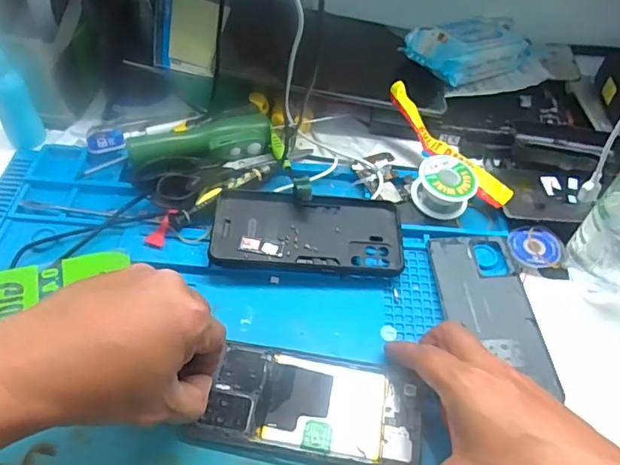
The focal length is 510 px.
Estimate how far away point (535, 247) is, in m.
0.452
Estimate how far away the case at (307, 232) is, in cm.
44.6
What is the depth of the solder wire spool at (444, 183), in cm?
47.5
